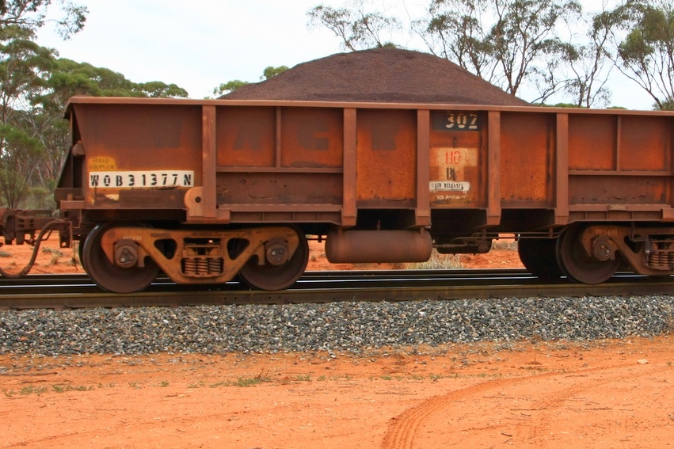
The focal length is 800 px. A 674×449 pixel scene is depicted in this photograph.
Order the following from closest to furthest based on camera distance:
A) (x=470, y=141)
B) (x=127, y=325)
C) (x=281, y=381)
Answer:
(x=281, y=381) < (x=127, y=325) < (x=470, y=141)

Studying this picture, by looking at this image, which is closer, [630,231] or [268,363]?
[268,363]

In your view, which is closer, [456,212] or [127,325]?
[127,325]

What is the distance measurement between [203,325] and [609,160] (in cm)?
529

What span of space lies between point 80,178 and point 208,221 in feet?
6.16

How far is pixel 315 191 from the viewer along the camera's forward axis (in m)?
9.19

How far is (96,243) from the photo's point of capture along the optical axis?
9.19 m

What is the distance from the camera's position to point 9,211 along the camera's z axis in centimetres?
944

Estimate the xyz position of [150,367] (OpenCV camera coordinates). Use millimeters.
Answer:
(-1598, 1234, 7076)

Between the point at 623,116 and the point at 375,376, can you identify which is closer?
the point at 375,376

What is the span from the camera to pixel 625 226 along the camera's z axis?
32.4 ft

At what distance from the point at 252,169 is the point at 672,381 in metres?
4.93

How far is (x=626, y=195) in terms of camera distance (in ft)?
32.0

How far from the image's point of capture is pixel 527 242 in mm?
11290

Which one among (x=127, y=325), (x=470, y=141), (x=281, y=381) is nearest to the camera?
(x=281, y=381)

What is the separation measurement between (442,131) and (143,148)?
11.1 feet

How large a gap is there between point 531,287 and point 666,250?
1.87 m

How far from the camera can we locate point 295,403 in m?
5.61

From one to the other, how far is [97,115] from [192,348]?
2.94 metres

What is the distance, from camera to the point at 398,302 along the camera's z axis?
29.4 ft

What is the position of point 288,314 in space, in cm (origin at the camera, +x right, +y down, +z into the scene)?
(-48, 90, 814)

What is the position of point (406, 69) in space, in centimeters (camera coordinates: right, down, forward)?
(210, -467, 2397)

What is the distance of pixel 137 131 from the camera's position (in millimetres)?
8907
